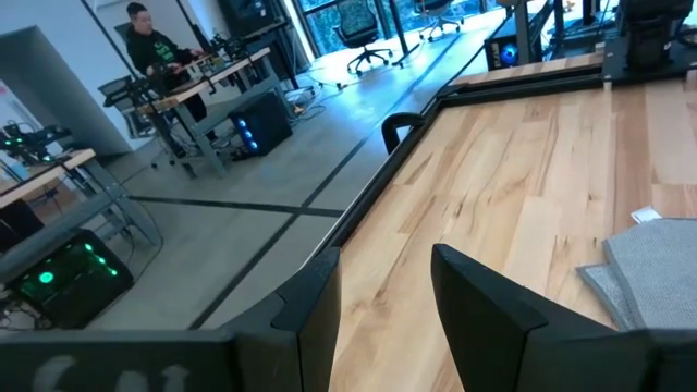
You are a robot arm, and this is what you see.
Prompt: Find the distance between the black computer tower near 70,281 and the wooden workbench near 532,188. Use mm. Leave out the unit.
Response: 2644

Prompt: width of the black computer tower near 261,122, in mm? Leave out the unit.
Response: 515

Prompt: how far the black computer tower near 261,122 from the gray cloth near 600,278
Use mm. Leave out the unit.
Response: 3440

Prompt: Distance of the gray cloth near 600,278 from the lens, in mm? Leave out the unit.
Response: 331

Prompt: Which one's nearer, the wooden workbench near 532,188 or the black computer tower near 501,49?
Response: wooden workbench

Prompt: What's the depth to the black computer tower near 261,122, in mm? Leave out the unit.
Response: 3473

